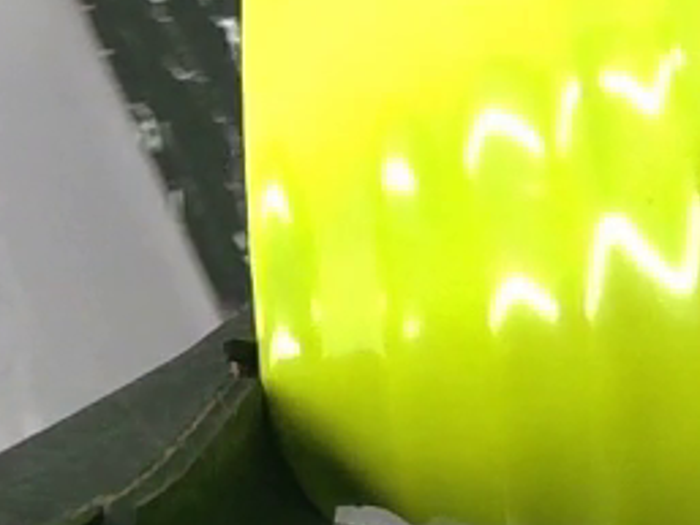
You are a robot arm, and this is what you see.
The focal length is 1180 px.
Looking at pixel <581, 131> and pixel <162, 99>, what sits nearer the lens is pixel <581, 131>.
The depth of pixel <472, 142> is 9.7 centimeters.
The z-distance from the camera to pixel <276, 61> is 11.5 centimeters.
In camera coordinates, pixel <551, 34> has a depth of 9.3 centimeters.
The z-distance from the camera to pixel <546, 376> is 9.3 centimeters.
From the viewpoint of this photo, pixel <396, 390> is 10.2 centimeters away.
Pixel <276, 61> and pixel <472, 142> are 2.7 centimeters apart.
